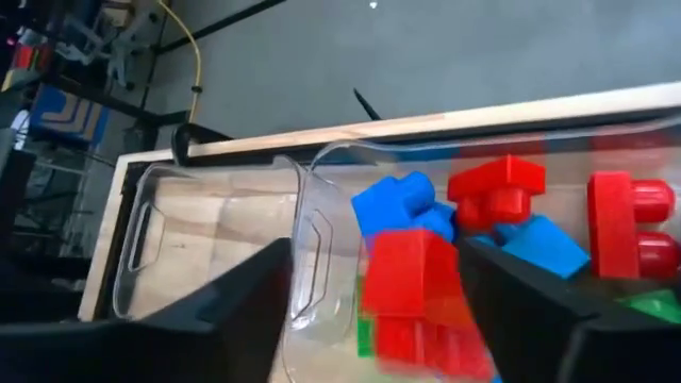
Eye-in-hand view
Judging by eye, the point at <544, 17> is 1.18 metres from the camera.
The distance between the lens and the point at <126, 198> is 0.61 metres.
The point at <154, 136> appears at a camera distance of 2.57 metres.
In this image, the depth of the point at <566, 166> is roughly 0.26 metres.
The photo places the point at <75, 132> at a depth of 2.96 metres.
